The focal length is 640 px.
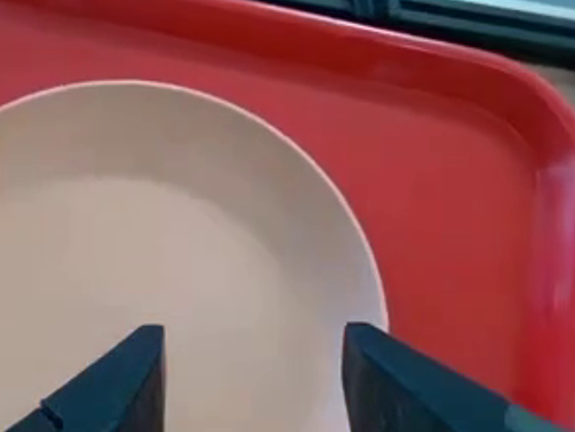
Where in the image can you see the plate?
[111,338]

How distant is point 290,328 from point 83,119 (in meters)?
0.151

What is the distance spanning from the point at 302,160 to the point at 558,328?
0.149m

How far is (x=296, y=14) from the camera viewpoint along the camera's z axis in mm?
360

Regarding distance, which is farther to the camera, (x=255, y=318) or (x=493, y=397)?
(x=255, y=318)

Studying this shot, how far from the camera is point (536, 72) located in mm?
395

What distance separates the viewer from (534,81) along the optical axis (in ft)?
1.199

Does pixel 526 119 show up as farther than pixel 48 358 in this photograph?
Yes

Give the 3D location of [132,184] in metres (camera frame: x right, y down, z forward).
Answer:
(-0.083, -0.017, 0.336)

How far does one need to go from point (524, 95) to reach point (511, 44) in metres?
0.039

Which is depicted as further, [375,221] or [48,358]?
[375,221]

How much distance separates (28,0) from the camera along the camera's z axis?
1.180ft

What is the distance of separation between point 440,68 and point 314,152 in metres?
0.084

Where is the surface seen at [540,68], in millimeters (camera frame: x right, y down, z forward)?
(144, -85, 396)

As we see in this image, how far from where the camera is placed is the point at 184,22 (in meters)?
0.363

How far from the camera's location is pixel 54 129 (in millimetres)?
321

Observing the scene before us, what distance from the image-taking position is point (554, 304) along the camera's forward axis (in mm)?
333

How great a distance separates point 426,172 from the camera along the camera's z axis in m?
0.365
